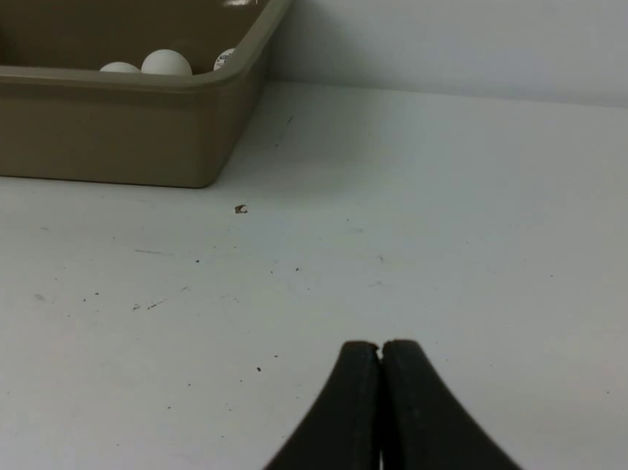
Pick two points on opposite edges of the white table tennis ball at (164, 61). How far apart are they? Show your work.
Actual span ~ 3.5 cm
Edge pixels: (143, 60), (189, 63)
Span in pixels = sqrt((189 - 143)**2 + (63 - 60)**2) = 46 px
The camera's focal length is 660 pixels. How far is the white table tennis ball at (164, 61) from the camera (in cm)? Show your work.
Depth = focal length * actual span / span in pixels = 660 * 3.5 / 46 = 50.2 cm
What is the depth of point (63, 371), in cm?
32.0
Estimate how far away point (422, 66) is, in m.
0.58
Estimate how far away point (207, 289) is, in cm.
36.9
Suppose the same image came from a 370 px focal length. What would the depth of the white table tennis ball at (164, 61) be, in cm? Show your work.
Depth = focal length * actual span / span in pixels = 370 * 3.5 / 46 = 28.2 cm
